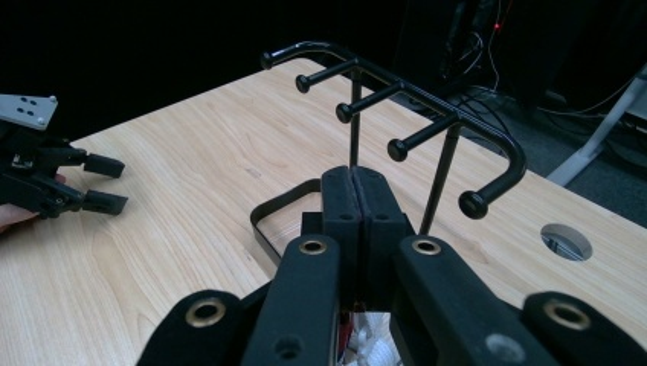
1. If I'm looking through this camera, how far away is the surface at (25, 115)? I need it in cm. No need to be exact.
30
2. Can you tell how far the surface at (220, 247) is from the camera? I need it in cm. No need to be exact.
35
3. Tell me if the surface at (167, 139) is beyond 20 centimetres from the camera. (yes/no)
Yes.
